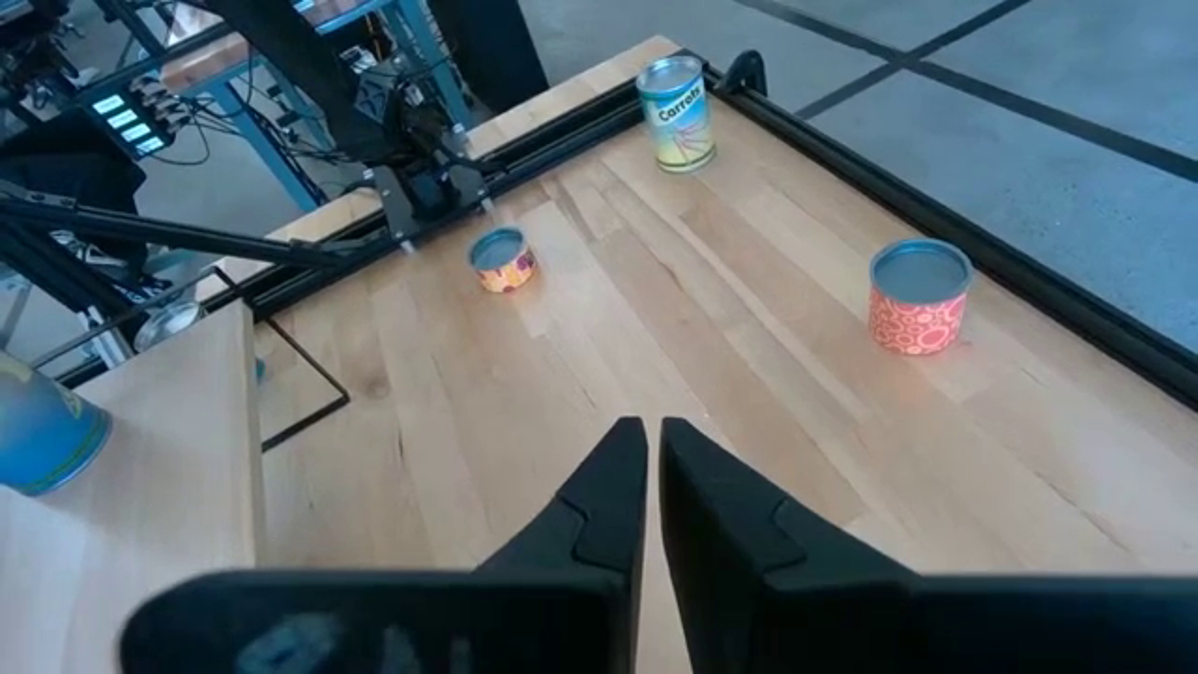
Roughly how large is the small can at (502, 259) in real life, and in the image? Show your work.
Actual span ≈ 5.7 cm
Opposite edges: (478, 273), (527, 246)
Span in pixels = √((527 − 478)² + (273 − 246)²) = 56 px
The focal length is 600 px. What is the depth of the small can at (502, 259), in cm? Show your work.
Depth = focal length × actual span ÷ span in pixels = 600 × 5.7 ÷ 56 = 61.1 cm
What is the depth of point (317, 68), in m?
0.56
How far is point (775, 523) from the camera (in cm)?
6.3
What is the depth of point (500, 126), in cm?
85.0
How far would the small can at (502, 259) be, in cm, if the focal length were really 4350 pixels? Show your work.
Depth = focal length × actual span ÷ span in pixels = 4350 × 5.7 ÷ 56 = 442.8 cm
